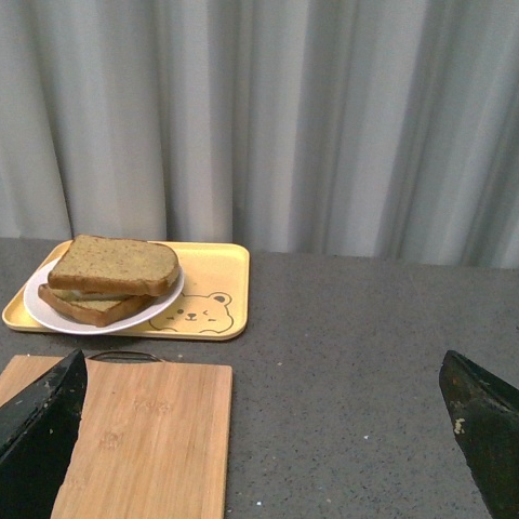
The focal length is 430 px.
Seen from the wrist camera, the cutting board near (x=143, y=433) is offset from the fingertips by 75 millimetres left.
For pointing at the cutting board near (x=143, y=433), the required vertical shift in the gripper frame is down.
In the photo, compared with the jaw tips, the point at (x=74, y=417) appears lower.
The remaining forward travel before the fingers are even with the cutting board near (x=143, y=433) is 176 millimetres.
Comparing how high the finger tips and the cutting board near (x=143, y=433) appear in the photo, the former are higher.
